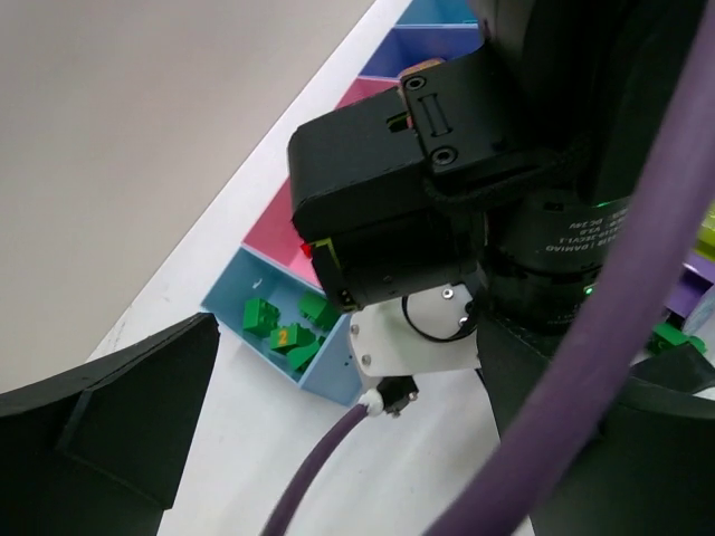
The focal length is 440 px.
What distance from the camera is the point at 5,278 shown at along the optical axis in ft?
1.67

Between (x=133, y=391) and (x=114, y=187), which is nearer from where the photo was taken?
(x=133, y=391)

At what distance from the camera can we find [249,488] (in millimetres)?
399

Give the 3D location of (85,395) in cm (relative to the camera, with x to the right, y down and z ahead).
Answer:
(-5.2, 2.3, 8.2)

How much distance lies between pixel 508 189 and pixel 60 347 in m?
0.66

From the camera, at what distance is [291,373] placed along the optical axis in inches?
14.18

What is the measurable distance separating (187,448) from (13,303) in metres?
0.55

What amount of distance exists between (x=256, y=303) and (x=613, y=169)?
1.281 feet

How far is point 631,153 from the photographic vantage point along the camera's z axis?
0.10m

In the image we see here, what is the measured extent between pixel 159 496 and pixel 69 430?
0.04 meters

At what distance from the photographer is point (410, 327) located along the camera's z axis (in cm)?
21.7

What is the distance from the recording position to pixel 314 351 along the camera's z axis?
38.0 centimetres

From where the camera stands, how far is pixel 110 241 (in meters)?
0.57

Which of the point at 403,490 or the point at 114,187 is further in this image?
the point at 114,187

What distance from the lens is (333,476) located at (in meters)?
0.36

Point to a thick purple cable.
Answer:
(581, 336)

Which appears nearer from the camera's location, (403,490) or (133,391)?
(133,391)

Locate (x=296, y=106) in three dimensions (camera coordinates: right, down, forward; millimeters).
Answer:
(-96, -249, 649)

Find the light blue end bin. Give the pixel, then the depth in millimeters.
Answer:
(336, 374), 359 millimeters
